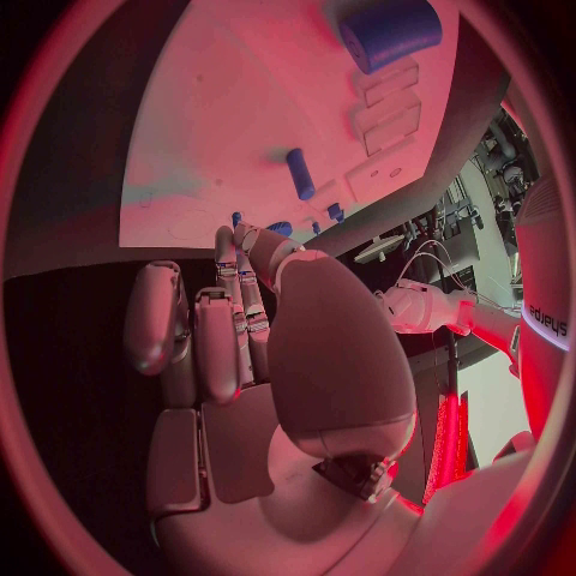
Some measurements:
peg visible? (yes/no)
yes
